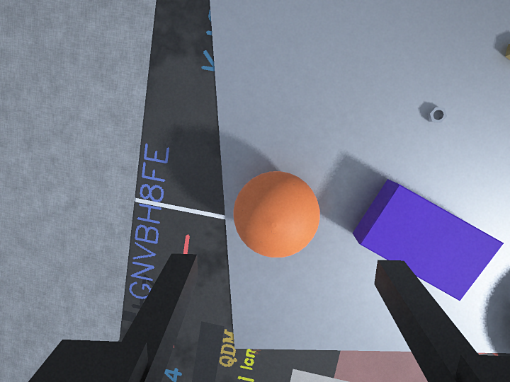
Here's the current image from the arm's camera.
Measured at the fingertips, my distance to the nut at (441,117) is 16.5 cm.
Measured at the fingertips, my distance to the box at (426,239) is 12.6 cm.
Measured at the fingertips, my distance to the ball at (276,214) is 6.0 cm.
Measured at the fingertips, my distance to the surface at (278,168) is 11.9 cm.
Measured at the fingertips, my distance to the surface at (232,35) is 17.3 cm.
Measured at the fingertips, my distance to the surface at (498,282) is 19.7 cm.
